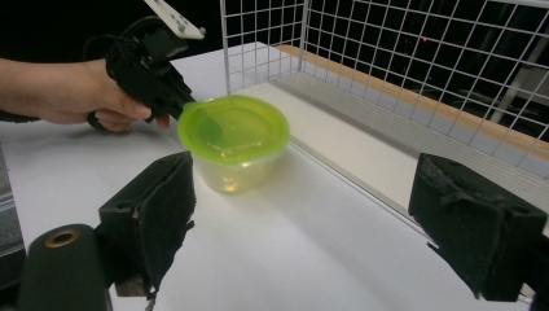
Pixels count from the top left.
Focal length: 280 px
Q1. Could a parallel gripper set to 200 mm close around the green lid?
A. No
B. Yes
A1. B

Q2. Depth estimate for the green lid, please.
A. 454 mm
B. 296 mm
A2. B

